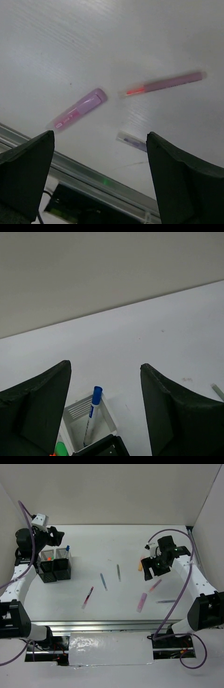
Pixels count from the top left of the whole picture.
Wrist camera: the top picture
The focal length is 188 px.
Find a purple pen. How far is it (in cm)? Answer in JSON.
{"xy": [131, 140], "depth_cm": 31.0}
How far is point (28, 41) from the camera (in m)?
0.265
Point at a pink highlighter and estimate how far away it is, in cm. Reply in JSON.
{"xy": [78, 110], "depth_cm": 29.0}
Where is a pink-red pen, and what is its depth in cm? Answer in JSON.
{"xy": [165, 84], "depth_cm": 25.7}
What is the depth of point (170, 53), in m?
0.242
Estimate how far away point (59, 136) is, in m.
0.333
